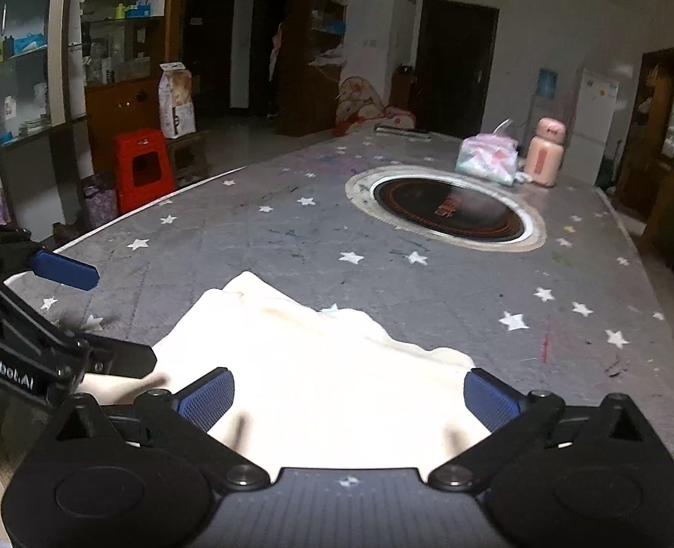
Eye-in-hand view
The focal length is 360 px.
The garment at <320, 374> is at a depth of 0.2 m.
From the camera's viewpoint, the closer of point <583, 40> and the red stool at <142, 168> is the red stool at <142, 168>.
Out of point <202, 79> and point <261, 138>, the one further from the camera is point <202, 79>.
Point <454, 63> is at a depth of 4.0 m.
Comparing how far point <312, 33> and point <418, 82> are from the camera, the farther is point <418, 82>.
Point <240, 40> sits 4.1 m from the camera.
